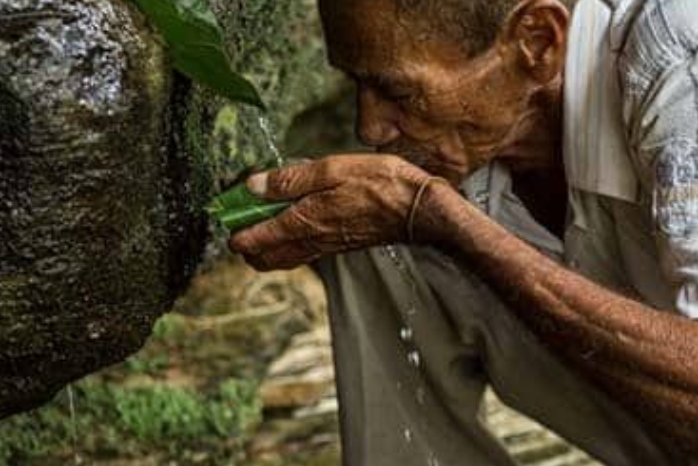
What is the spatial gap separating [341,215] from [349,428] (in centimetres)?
59

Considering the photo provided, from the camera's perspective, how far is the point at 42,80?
205cm

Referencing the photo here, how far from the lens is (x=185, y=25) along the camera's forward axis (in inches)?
87.0

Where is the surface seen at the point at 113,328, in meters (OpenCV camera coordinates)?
(-0.33, 0.13, 2.33)

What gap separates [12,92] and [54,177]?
5.1 inches

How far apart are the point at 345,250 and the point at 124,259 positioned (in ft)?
1.13

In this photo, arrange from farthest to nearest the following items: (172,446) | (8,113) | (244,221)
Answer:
(172,446) > (244,221) > (8,113)

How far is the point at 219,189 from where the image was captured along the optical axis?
2600 mm

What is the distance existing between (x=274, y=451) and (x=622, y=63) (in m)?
1.70

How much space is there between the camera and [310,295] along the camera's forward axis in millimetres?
4595

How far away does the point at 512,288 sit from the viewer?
2304 mm

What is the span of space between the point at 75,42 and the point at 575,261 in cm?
91

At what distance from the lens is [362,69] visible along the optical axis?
2.40m

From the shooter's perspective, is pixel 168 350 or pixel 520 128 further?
pixel 168 350

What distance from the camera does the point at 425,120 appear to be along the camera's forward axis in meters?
2.45

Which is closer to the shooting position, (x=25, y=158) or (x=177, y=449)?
(x=25, y=158)

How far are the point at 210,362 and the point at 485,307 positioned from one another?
1267mm

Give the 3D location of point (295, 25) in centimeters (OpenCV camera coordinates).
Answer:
(-10, -38, 307)

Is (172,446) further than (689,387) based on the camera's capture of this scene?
Yes

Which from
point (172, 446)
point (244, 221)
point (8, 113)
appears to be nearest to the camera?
point (8, 113)

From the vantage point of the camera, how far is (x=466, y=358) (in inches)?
113

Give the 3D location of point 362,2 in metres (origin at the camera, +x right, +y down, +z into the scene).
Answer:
(0.02, -0.32, 2.35)

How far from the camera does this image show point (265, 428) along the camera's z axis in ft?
12.9
